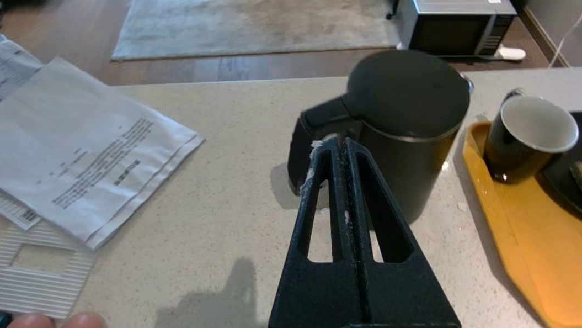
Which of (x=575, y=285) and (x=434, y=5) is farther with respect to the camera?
(x=434, y=5)

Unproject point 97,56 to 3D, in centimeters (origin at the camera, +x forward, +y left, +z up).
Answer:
(198.3, 106.5, 59.6)

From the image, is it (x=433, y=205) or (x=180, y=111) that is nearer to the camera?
(x=433, y=205)

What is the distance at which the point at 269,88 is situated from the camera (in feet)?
1.97

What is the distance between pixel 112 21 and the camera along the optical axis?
215.1 cm

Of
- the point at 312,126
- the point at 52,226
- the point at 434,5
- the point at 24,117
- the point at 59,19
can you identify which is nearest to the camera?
the point at 312,126

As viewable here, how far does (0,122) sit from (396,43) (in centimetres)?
184.6

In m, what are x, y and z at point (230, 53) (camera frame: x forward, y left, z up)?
(1.966, 0.337, 0.610)

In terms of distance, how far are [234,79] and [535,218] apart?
1.62 meters

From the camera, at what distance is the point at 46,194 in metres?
0.48

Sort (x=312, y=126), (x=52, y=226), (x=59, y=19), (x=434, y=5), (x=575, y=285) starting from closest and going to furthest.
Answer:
(x=312, y=126), (x=575, y=285), (x=52, y=226), (x=434, y=5), (x=59, y=19)

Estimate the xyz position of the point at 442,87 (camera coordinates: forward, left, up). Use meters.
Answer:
(0.333, -0.145, 0.074)

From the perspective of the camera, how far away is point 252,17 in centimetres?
214.7

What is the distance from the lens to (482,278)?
410 mm

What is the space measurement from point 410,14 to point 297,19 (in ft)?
2.23

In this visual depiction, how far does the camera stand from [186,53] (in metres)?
1.98

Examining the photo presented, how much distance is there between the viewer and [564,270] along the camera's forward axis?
407 millimetres

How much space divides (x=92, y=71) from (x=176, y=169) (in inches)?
68.28

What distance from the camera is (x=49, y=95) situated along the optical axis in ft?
1.90

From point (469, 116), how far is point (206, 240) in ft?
1.44

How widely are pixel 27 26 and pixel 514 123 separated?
2615 mm

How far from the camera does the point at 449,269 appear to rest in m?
0.42

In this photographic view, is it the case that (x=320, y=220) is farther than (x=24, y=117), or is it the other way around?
(x=24, y=117)
